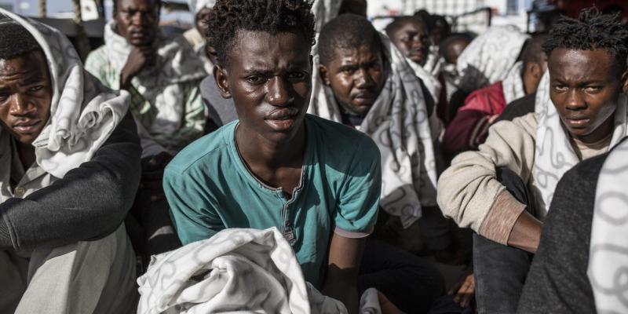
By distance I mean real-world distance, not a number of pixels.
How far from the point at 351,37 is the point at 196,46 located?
2345mm

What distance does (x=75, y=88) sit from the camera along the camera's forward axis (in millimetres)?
2135

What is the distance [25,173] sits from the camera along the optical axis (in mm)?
2223

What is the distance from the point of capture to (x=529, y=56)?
3859 mm

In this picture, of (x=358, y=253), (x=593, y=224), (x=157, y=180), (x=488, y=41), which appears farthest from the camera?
(x=488, y=41)

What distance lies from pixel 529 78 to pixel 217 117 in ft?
6.78

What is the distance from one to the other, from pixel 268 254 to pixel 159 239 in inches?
37.1

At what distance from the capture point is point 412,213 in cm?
296

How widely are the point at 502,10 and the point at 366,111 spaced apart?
2261 centimetres

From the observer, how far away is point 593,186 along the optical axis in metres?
1.09

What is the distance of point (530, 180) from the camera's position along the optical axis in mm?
2301

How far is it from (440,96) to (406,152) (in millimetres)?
1514

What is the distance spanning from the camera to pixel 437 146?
3.45 meters

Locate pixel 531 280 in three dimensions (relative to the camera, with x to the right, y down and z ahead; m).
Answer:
(0.47, 0.27, 1.21)

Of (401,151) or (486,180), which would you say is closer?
(486,180)

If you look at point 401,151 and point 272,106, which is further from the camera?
point 401,151

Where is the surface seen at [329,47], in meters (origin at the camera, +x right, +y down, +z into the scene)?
(0.08, -0.57, 2.96)

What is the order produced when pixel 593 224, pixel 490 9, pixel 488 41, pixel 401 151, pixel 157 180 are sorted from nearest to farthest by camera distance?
pixel 593 224 < pixel 157 180 < pixel 401 151 < pixel 488 41 < pixel 490 9

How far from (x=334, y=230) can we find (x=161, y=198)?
3.04ft

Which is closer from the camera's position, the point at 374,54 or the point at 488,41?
the point at 374,54

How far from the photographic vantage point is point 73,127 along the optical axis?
2107mm

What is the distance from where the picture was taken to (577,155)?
214 centimetres

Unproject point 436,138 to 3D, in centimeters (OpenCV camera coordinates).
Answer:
(74, -11, 343)
